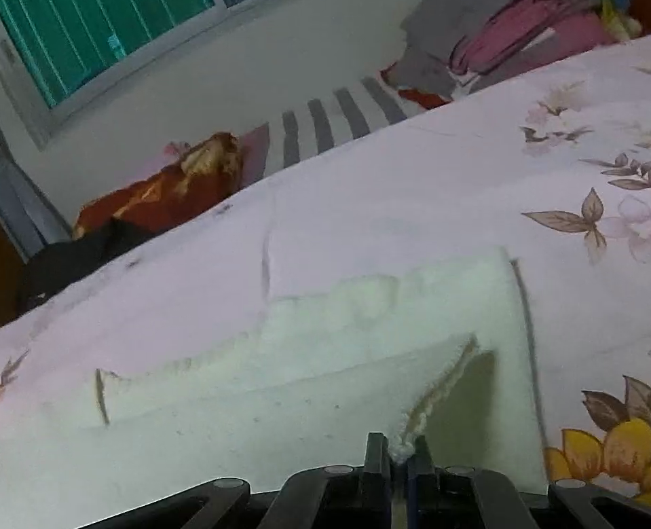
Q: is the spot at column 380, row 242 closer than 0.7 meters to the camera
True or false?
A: true
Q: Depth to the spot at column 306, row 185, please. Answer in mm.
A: 423 millimeters
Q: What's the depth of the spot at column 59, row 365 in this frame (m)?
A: 0.382 meters
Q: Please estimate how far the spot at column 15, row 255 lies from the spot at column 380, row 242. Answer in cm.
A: 211.4 centimeters
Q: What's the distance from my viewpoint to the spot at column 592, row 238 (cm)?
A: 24.1 centimeters
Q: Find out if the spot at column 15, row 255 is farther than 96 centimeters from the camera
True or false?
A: true
